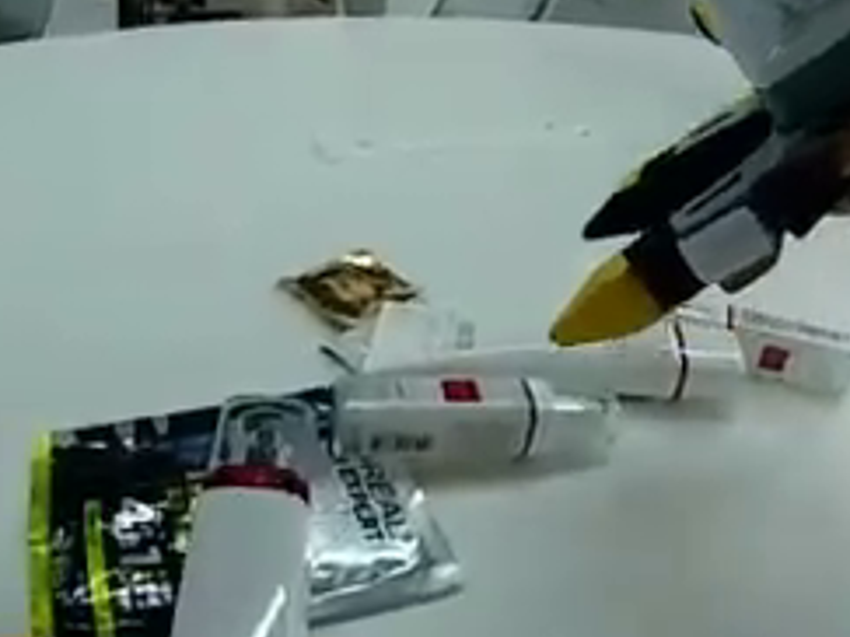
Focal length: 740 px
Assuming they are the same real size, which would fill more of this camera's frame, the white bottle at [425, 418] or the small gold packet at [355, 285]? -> the white bottle
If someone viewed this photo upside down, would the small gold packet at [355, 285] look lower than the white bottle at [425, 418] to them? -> yes
